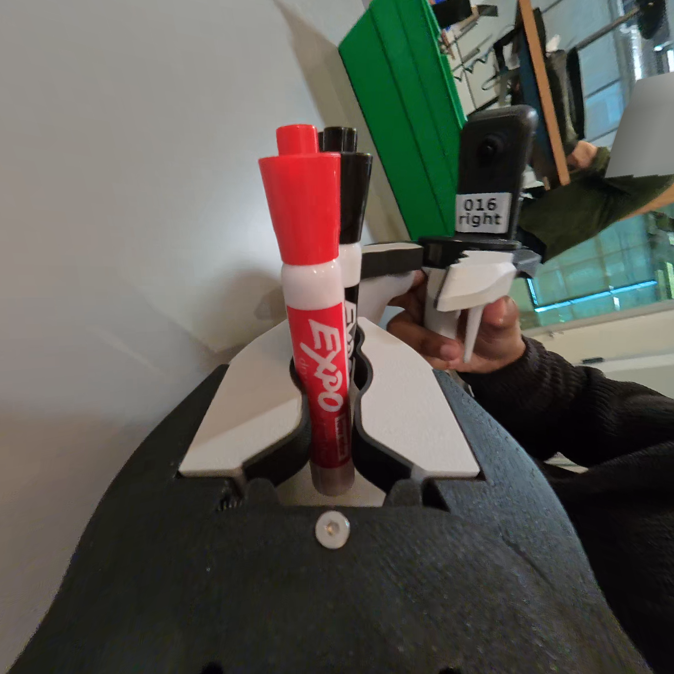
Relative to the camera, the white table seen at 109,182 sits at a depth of 4.5 in.
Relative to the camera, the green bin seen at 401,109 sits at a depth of 13.9 in.
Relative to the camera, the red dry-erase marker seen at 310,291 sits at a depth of 2.7 in.
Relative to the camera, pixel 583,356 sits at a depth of 119.4 in.
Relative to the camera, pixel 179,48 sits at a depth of 6.2 in.
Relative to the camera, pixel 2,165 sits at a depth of 3.5 in.
